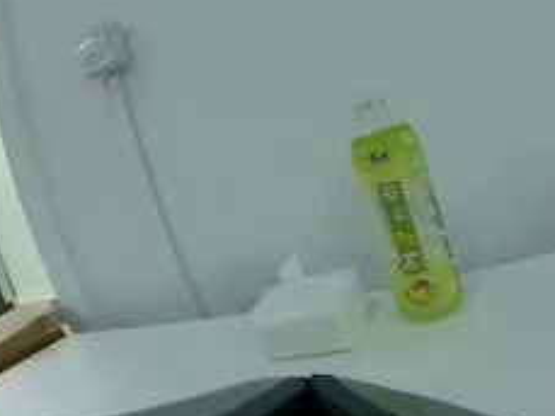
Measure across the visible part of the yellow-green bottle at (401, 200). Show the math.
Real size ~ 18.0 cm
Opposite edges: (377, 126), (439, 317)
Size in the image = sqrt((439 - 377)**2 + (317 - 126)**2) = 201 px
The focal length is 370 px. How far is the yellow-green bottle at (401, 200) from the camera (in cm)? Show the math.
Depth = focal length * real size / size in the image = 370 * 18.0 / 201 = 33.1 cm
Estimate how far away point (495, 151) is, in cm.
49.3
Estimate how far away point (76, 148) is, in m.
0.67
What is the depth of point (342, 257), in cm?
57.8
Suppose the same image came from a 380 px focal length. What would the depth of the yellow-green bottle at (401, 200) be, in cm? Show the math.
Depth = focal length * real size / size in the image = 380 * 18.0 / 201 = 34.0 cm
